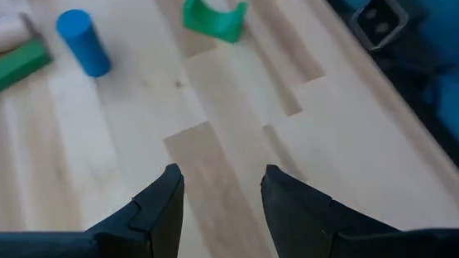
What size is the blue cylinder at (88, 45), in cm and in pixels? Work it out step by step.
True span ≈ 6.4 cm
Edges: (65, 11), (107, 72)
Span in pixels = √((107 − 65)² + (72 − 11)²) = 74 px
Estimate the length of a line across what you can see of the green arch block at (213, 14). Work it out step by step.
True span ≈ 6.0 cm
Edges: (184, 6), (241, 23)
Span in pixels = √((241 − 184)² + (23 − 6)²) = 59 px
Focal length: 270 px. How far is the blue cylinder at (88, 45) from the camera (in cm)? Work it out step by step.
Depth = focal length × true span ÷ span in pixels = 270 × 6.4 ÷ 74 = 23.4 cm
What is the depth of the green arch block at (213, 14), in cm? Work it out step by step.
Depth = focal length × true span ÷ span in pixels = 270 × 6.0 ÷ 59 = 27.5 cm
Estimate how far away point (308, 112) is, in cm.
25.7
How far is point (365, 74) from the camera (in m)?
0.271
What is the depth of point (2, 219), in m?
0.222
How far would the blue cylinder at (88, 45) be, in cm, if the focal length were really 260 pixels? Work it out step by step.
Depth = focal length × true span ÷ span in pixels = 260 × 6.4 ÷ 74 = 22.5 cm
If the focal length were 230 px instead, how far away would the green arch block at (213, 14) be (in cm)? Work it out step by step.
Depth = focal length × true span ÷ span in pixels = 230 × 6.0 ÷ 59 = 23.4 cm
